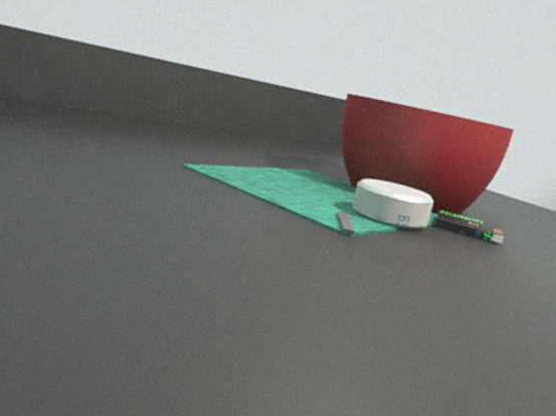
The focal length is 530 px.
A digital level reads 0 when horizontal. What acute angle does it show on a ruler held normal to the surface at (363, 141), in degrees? 12°
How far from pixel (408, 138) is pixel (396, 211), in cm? 14 cm
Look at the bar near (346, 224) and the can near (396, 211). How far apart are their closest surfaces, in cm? 2 cm
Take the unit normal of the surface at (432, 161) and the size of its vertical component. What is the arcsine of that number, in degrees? 13°
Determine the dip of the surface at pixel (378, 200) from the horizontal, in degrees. 90°
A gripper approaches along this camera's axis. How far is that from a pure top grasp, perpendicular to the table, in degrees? 77°
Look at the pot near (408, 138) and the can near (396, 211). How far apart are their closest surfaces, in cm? 5 cm
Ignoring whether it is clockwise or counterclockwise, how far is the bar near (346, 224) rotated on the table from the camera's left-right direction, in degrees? 88°
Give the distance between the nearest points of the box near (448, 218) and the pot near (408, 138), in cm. 3 cm
